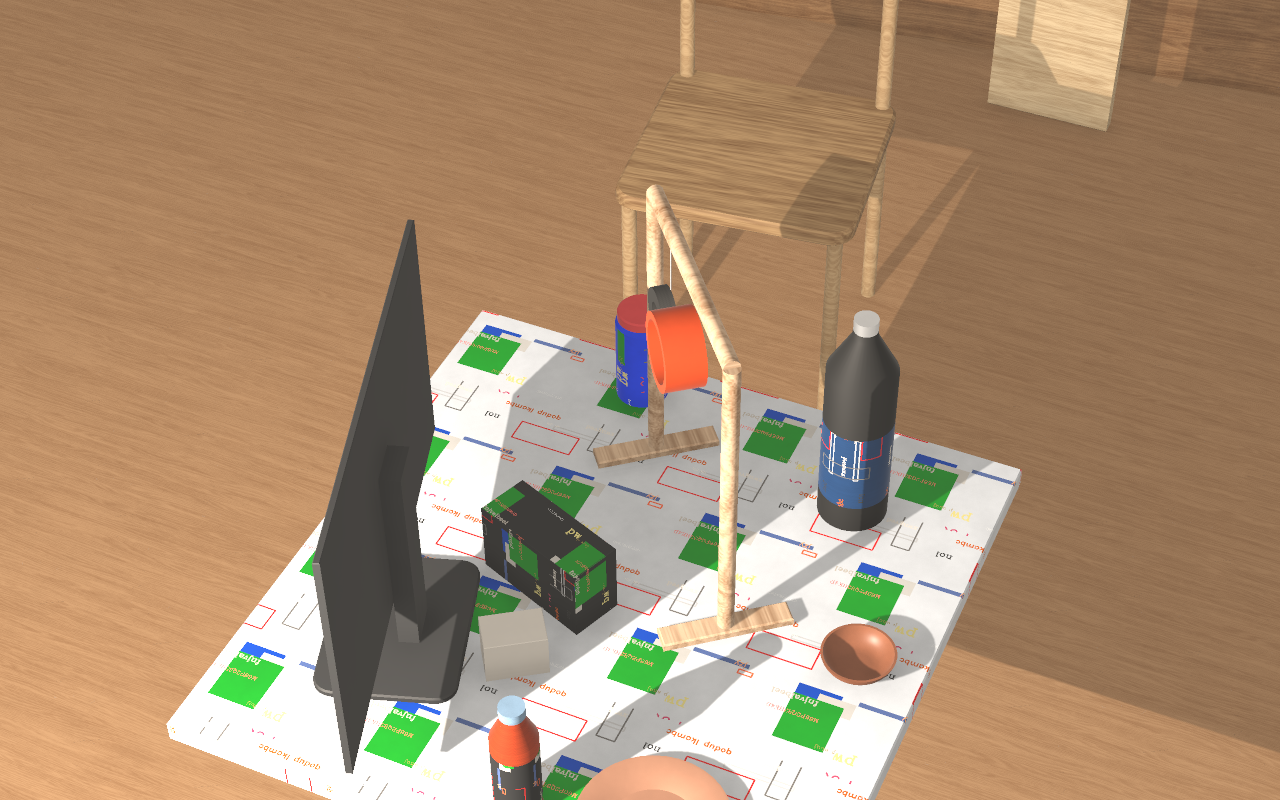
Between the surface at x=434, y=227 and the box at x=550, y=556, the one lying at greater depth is the surface at x=434, y=227.
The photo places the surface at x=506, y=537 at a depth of 2.66m.
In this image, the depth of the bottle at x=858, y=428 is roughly 2.65m.
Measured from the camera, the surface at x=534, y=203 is 4.73m away.
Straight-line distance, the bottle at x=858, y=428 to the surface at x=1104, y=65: 2.37m.
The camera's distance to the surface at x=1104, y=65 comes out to 4.78m.
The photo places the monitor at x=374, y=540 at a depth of 2.46m.
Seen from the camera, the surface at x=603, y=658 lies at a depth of 2.63m.
